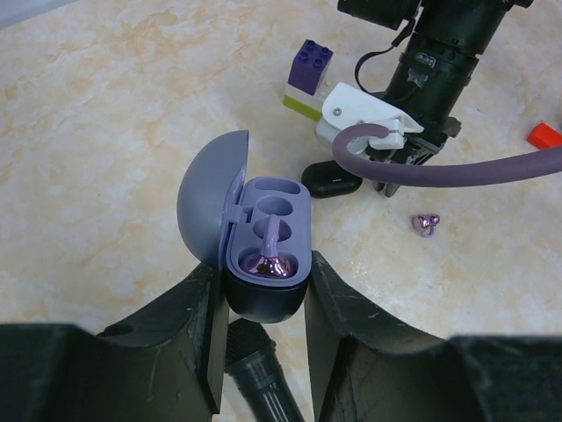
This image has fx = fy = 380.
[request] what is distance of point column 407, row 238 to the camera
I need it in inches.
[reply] ~16.3 in
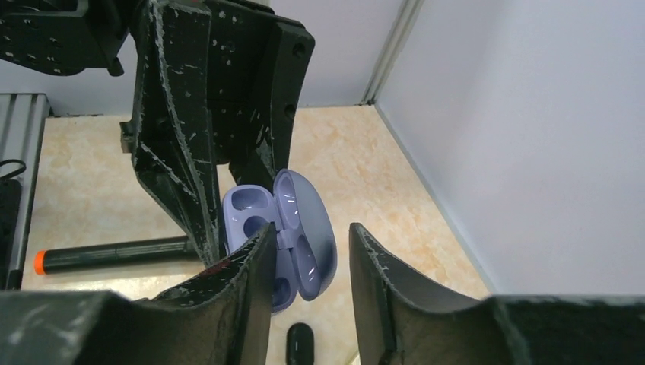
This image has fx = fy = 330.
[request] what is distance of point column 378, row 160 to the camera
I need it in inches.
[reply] ~29.5 in
